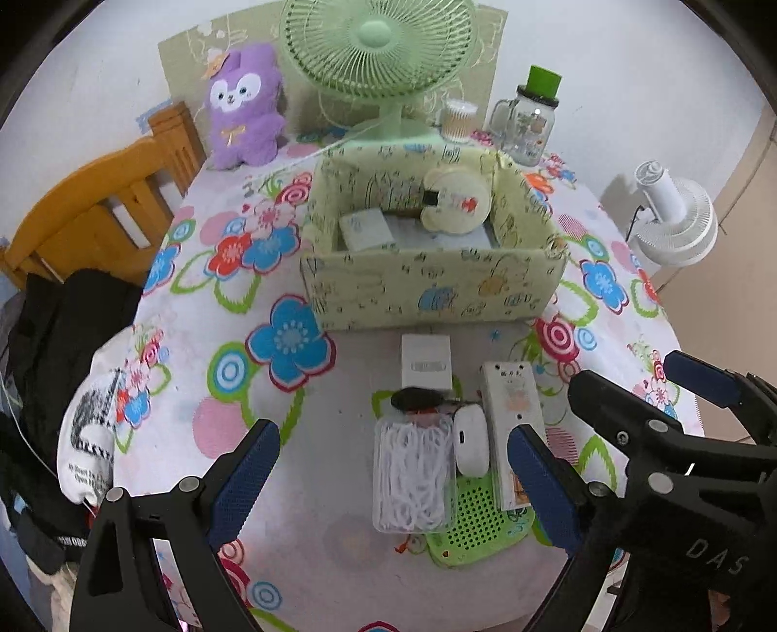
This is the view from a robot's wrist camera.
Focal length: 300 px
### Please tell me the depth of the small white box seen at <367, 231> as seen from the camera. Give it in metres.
around 0.274 metres

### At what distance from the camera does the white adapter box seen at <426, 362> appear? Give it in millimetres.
around 229 millimetres

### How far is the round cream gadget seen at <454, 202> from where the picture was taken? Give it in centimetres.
around 28.4 centimetres

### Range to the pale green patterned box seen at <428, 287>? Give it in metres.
around 0.207 metres

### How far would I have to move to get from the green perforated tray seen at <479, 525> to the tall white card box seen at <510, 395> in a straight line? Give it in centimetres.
around 10.6 centimetres

